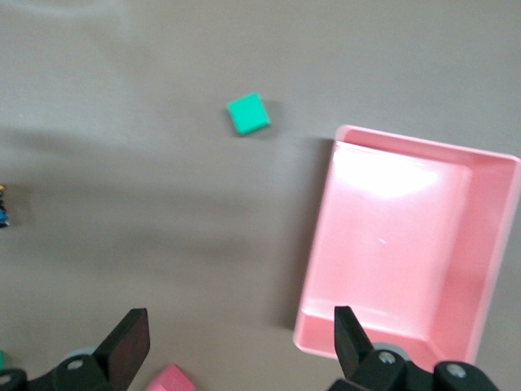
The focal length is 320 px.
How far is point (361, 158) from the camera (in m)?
0.51
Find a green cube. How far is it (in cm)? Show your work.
Position in the image: (248, 113)
Edges: (241, 97), (255, 130)
Apparent span = sqrt((255 - 241)^2 + (130 - 97)^2) = 36 px
Real span: about 5.2 cm
Distance from the camera = focal length * real span / apparent span = 320 * 5.2 / 36 = 46.2 cm
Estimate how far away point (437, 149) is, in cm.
43.3
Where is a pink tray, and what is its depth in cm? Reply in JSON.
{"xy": [417, 212], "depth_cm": 51.3}
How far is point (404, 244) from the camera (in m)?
0.52
